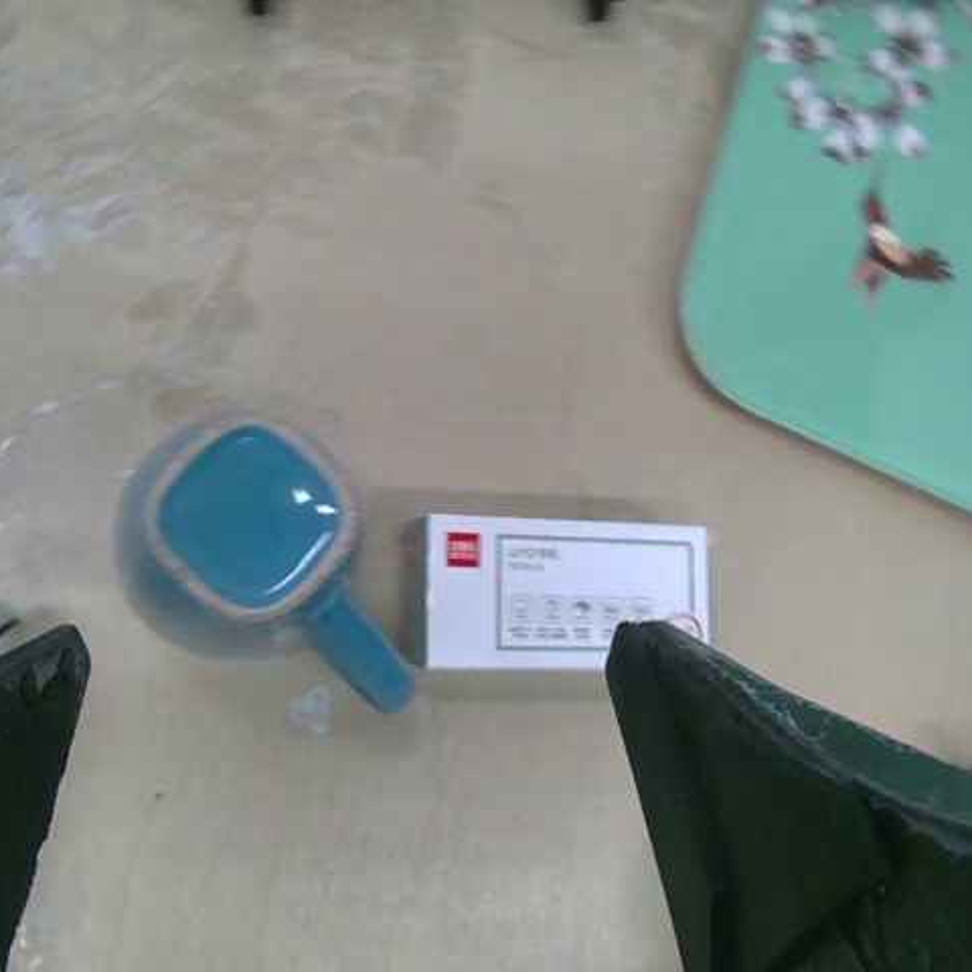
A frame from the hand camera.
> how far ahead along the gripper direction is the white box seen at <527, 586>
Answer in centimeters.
10.5 centimeters
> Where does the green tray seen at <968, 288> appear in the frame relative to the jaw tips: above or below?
above
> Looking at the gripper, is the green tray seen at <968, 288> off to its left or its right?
right
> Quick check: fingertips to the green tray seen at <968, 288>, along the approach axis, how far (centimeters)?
27.7 centimeters
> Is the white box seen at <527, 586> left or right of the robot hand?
right
